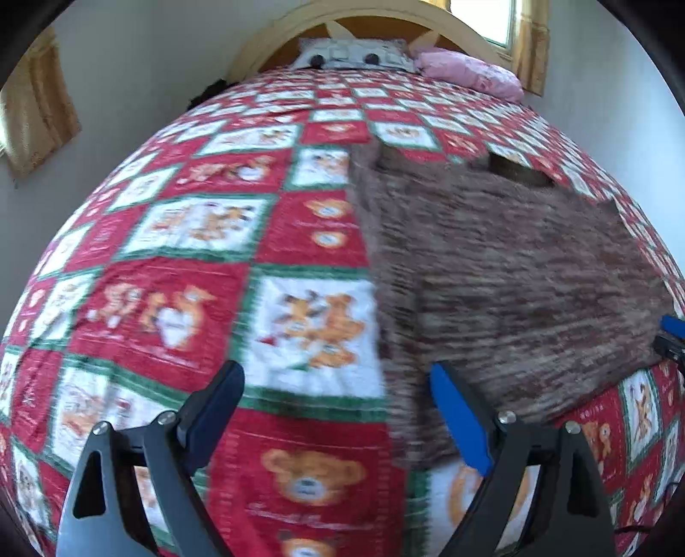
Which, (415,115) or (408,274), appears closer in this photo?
(408,274)

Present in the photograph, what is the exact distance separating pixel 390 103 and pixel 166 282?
58.1 centimetres

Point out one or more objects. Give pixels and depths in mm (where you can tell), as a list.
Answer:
- grey patterned pillow [351, 53]
- curved wooden headboard [274, 38]
- pink pillow [471, 72]
- small brown striped knit garment [505, 266]: 165 mm

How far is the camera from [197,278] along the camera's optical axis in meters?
0.165

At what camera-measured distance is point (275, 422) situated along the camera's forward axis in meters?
0.112

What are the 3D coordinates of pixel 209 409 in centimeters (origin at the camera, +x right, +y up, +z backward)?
(-4.3, -4.0, -7.6)

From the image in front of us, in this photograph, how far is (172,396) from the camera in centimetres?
11.5

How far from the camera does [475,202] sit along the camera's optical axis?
0.676ft

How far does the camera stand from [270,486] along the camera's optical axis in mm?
92

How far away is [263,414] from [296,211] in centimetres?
15.8

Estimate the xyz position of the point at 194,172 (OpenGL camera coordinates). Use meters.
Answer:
(-0.171, 0.147, -0.264)

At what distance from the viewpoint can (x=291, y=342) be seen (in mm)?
137

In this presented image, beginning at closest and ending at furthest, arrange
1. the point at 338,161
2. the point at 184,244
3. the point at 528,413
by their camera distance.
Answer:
1. the point at 528,413
2. the point at 184,244
3. the point at 338,161

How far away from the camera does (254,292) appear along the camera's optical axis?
0.519 feet

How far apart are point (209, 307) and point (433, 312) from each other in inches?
5.29

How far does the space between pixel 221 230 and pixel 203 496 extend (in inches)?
7.37

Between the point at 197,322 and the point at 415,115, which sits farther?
the point at 415,115

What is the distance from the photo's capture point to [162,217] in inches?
8.33
